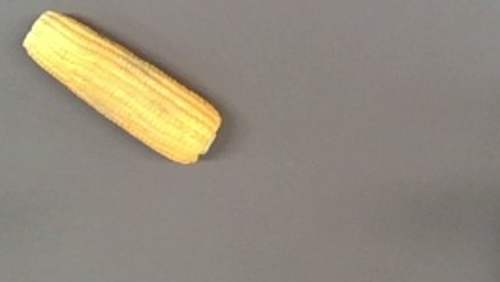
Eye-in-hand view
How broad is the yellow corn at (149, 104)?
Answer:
about 1.9 inches
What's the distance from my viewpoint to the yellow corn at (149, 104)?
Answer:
about 20.6 inches
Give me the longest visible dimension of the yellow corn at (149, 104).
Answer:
about 6.0 inches
